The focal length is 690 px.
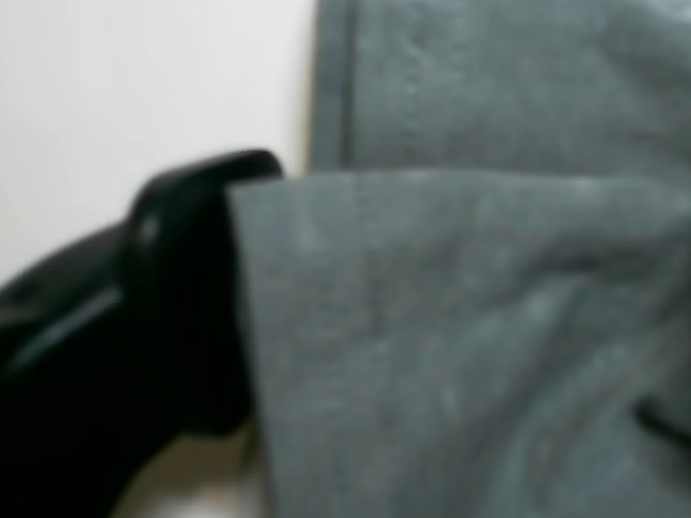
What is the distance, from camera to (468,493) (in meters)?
0.089

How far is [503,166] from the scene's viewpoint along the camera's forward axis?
0.094 meters

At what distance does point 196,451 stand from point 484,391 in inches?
2.37

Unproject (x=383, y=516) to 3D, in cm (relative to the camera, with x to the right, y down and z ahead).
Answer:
(0.5, 3.1, 8.5)

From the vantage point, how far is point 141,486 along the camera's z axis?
0.131 meters

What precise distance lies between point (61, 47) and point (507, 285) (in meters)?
0.084

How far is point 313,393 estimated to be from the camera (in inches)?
3.38

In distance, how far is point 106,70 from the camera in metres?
0.126

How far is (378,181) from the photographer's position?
3.41 inches

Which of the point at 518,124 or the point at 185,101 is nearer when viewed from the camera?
the point at 518,124

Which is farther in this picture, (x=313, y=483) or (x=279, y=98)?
(x=279, y=98)

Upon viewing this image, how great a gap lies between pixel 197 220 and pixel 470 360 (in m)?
0.036

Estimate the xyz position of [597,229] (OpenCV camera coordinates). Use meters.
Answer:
(0.034, -0.004, 0.089)

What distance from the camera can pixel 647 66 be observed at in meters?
0.090

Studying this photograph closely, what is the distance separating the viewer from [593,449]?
0.092 metres

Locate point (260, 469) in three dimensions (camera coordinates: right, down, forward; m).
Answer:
(-0.013, 0.036, 0.127)

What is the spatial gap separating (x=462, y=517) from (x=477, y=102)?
2.16 inches

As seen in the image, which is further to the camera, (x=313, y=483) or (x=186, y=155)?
(x=186, y=155)

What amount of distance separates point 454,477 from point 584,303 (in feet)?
0.095

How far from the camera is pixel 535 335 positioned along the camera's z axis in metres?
0.090
